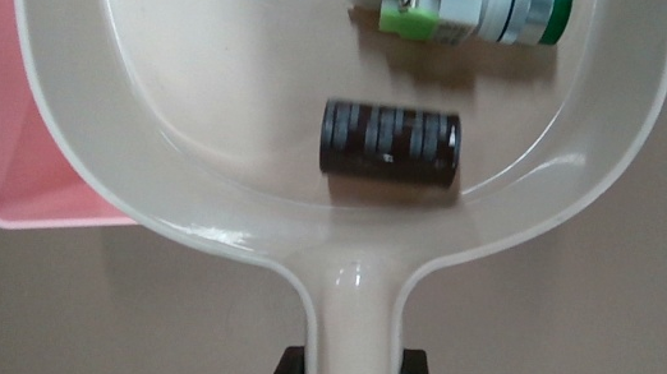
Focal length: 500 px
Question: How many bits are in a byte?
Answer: Eight bits

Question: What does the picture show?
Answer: A pale, pan-shaped container with a handle holds a dark striped cylinder and a green, white and silver part, with something pink off to the left.

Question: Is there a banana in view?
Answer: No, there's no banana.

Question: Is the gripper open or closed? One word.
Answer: Open

Question: Which is nearest the camera out of the white-grey component located at (458,0) and the pink bin located at (4,152)?
Answer: The white-grey component.

Question: distance from camera to the dark cylinder located at (390,143)?
Answer: 0.166 m.

Question: Would the dark cylinder located at (390,143) make it through a 0.05 m-wide passage? Return a boolean.
Answer: True

